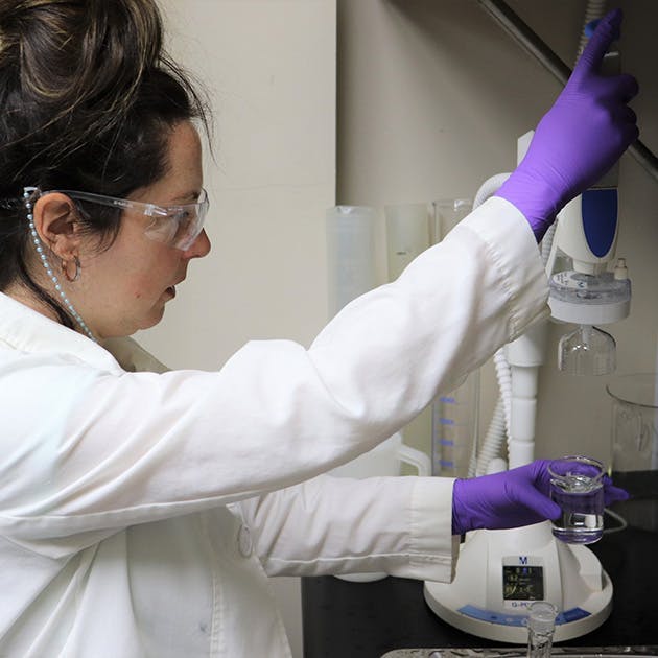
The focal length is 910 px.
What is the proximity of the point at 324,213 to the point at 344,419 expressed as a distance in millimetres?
970

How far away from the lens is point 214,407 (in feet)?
2.93

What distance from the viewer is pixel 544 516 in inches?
48.8

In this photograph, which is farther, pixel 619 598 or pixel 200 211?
pixel 619 598

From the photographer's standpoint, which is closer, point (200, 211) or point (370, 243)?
point (200, 211)

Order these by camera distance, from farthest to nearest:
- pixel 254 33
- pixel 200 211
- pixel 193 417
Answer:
pixel 254 33 > pixel 200 211 > pixel 193 417

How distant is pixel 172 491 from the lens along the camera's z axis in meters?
0.91

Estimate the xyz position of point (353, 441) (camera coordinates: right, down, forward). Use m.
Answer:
(0.02, 0.11, 0.89)

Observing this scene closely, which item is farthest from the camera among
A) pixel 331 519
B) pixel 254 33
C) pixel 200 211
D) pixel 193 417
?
pixel 254 33

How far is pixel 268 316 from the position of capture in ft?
6.12

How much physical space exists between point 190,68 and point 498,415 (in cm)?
88

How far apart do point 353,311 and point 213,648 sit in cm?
47

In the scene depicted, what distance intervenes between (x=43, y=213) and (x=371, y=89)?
0.93 metres

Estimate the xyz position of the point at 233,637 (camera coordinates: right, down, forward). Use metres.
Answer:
(-0.12, 0.38, 1.12)

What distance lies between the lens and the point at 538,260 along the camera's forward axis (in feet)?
3.04

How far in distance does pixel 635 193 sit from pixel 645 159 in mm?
194

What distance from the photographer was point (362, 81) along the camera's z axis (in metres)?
1.79

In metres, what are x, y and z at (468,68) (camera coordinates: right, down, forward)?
(0.27, -0.51, 1.78)

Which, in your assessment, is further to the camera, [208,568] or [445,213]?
[445,213]

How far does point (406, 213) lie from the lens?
179 cm

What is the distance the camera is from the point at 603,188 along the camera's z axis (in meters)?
1.09

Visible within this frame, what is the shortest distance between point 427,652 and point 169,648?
42 cm

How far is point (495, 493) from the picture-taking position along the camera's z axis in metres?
1.28
